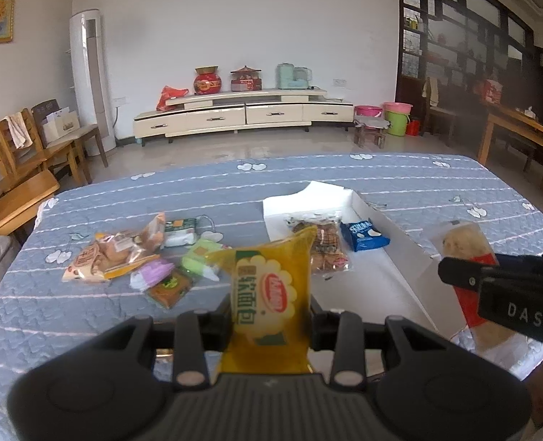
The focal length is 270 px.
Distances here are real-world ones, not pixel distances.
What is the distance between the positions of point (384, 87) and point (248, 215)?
9.515 feet

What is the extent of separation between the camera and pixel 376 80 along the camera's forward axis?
2.517m

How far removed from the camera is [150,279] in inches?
11.05

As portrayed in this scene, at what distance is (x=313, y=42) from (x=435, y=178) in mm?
2359

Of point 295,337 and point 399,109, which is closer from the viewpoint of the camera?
point 295,337

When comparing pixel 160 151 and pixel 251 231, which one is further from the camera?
pixel 160 151

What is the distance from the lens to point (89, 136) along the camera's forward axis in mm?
1732

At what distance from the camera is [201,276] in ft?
1.077

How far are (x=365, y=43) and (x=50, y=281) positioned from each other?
308.2 cm

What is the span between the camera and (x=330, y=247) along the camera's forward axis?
32.7 cm

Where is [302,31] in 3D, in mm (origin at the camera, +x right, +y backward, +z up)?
(307, -2168, 1871)

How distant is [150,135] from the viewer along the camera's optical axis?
7.725 ft

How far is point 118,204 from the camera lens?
492 millimetres

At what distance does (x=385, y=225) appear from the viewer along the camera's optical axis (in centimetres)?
35.6

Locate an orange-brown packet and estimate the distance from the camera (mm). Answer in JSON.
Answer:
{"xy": [169, 287], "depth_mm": 296}

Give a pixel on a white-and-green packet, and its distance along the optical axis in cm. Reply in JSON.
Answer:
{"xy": [180, 232], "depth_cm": 37.5}

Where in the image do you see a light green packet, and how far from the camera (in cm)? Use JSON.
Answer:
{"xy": [200, 257], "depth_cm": 33.1}

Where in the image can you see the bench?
(521, 127)

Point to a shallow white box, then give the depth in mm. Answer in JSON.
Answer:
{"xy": [376, 215], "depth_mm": 377}

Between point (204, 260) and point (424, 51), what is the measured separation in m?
3.471

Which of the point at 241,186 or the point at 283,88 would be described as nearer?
the point at 241,186

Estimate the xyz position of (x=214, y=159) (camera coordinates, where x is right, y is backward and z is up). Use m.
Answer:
(-0.436, -2.030, 0.475)

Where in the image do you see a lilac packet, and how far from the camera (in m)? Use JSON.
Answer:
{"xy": [153, 272], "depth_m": 0.283}
